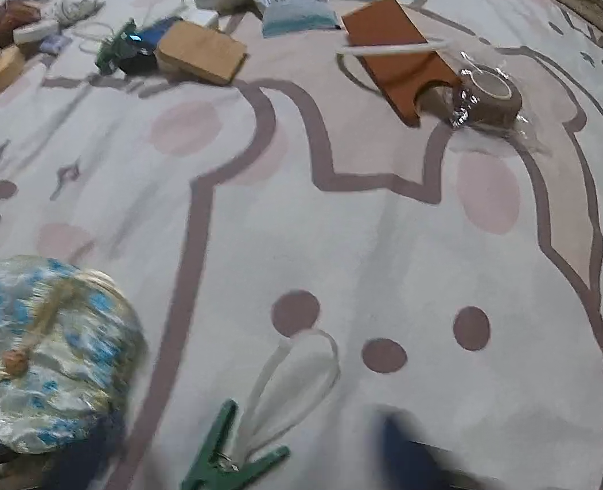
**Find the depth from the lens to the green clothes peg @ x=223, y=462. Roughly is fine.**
I'd say 12 cm.

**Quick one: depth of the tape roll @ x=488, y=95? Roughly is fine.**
Estimated at 19 cm.

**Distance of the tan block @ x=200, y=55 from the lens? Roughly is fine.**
Close to 21 cm.

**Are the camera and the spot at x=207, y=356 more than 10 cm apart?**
yes

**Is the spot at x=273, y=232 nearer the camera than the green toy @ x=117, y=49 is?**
yes

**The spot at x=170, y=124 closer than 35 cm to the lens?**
yes

